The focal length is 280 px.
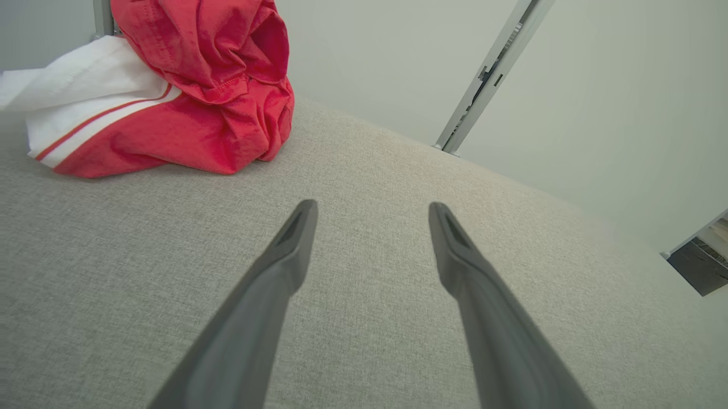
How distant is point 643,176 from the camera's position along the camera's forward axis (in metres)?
0.912

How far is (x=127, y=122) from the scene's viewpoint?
20.5 cm

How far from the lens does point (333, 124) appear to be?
1.397 feet

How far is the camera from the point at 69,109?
194mm

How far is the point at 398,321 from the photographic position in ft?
0.715

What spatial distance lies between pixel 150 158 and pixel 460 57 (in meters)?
0.775

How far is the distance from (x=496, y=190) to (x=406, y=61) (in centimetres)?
49.0

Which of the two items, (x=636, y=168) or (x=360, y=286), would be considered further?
(x=636, y=168)

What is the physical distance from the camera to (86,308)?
155mm

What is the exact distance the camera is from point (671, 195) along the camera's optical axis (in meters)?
0.940

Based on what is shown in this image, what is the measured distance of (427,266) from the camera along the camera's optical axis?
267mm

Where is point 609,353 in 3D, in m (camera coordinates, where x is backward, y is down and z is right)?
(-0.272, 0.162, 0.253)

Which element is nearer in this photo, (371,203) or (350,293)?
(350,293)

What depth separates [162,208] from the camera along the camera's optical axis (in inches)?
8.47

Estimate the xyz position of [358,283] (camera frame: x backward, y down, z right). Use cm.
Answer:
(-22.8, 7.2, -0.5)

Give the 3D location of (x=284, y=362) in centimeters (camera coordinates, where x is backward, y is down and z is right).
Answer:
(-17.4, 10.6, -5.1)

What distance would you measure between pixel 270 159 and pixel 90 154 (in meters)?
0.141

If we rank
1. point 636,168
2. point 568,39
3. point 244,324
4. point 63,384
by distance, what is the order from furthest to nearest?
1. point 636,168
2. point 568,39
3. point 63,384
4. point 244,324

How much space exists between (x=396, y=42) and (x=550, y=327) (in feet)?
2.392

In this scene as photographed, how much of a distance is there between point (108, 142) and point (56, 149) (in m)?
0.033

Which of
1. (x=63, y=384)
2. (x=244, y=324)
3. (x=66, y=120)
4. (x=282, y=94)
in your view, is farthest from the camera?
(x=282, y=94)

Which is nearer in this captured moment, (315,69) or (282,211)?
(282,211)

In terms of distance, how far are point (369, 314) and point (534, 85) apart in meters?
0.858
